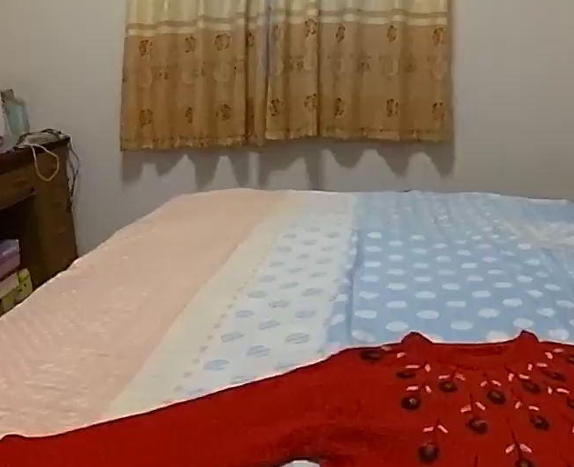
- Can you tell me whether the surface at <87, 425> or the surface at <196, 177> is closer to the camera? Reply in plain English.
- It's the surface at <87, 425>.
- Depth to the surface at <0, 119>, please. Reply in plain English.
- Roughly 229.6 cm.
- Estimate the distance between the camera and the surface at <373, 247>. Reply in plain English.
- 101.4 cm or so.
- Distance between the surface at <0, 119> and the surface at <87, 425> please
Reply in plain English.
- Best guess: 229.7 cm.
- Would you say the surface at <478, 307> lies more than 50 cm from where the camera is? (Y/N)
- Y
- Tell me the distance from the viewpoint to the surface at <223, 79>. Reply in plain English.
- 231.7 cm from the camera.
- Report the depth value at the surface at <167, 453>. Reply in plain English.
- Maybe 44.0 cm.
- How far off is the surface at <373, 247> from the surface at <167, 453>? Reply in plain English.
- Best guess: 65.7 cm.
